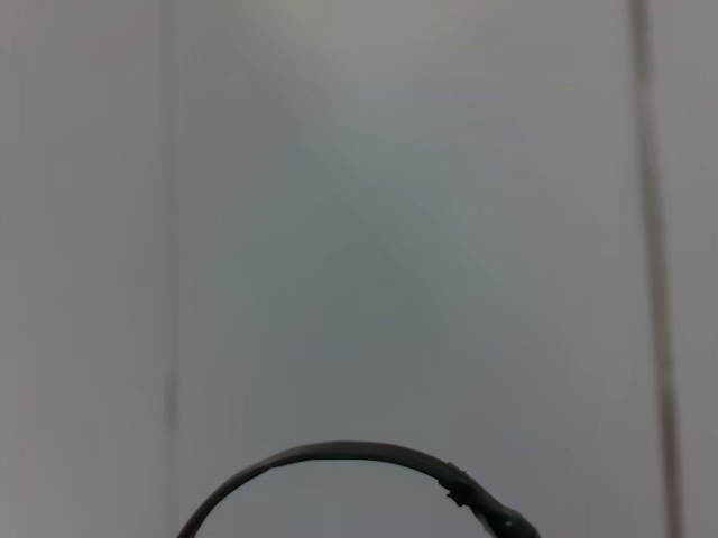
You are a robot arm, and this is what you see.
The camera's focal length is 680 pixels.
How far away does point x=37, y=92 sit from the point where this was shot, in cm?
67.2cm
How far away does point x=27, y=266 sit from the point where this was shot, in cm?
67.8cm
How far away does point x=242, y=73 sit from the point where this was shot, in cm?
54.0cm
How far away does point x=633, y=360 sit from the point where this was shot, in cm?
36.9cm
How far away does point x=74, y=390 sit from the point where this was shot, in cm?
63.6cm
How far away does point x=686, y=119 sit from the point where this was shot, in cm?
36.2cm
